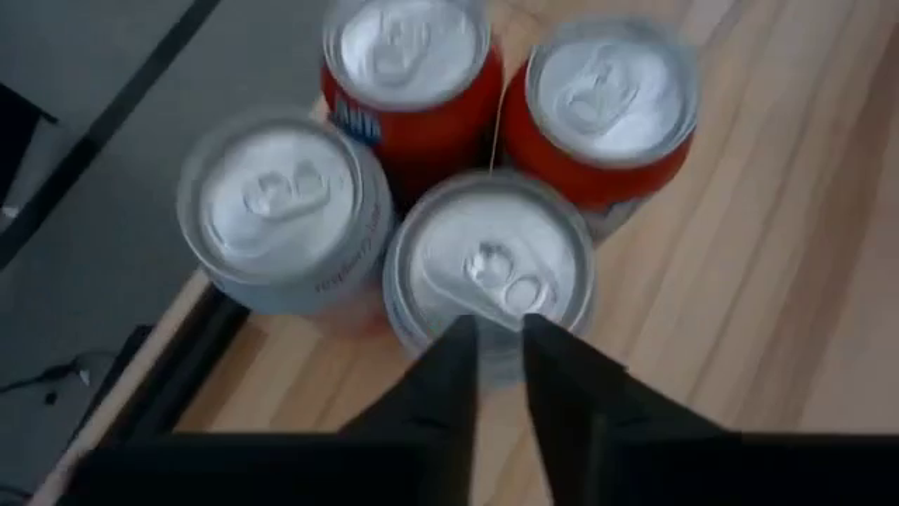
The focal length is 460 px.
[INFO] the silver-white can at pixel [285, 205] est. width: 2.2 inches
[INFO] lens-to-red can at pixel [597, 121] distance: 5.1 inches
[INFO] depth of the silver-white can at pixel [285, 205]: 5.0 inches
